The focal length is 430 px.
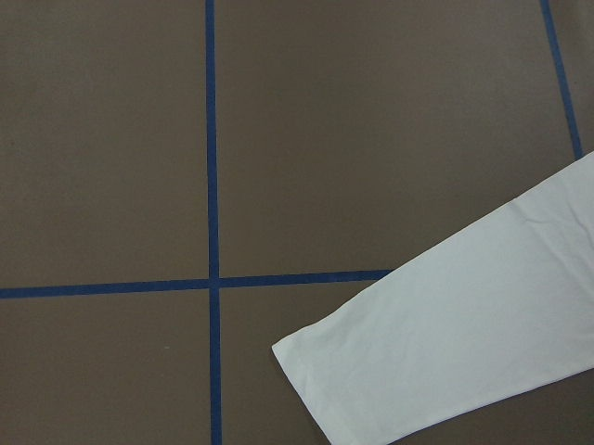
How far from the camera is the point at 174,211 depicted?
445 millimetres

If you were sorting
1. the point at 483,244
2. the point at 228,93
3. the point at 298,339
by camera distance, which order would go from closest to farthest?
the point at 298,339
the point at 483,244
the point at 228,93

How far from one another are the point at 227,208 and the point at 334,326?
0.162 metres

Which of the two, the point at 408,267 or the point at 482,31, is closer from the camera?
the point at 408,267

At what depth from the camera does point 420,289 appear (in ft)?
1.423

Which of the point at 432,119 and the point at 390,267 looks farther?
the point at 432,119

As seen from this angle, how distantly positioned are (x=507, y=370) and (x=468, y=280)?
93mm

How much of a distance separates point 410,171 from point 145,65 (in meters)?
0.316

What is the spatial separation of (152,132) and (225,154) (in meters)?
0.082

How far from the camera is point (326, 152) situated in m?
0.465

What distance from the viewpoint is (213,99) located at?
0.474 m

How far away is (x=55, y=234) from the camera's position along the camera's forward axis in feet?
1.432

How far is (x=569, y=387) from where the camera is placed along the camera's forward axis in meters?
0.418

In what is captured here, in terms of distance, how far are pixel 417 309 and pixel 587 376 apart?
179 mm

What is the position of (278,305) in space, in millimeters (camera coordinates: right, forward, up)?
(-18, 427, -80)

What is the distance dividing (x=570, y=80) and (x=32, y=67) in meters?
0.608

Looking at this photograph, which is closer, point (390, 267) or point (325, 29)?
point (390, 267)

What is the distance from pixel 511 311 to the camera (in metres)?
0.432

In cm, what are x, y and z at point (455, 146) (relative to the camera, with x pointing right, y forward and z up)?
(17.2, 47.1, 8.5)

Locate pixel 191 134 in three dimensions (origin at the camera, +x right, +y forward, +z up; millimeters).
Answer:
(-114, 464, 97)

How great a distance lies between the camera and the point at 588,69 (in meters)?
0.498

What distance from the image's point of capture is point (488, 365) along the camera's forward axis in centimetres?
41.9

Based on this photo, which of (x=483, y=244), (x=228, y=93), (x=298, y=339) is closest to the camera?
(x=298, y=339)
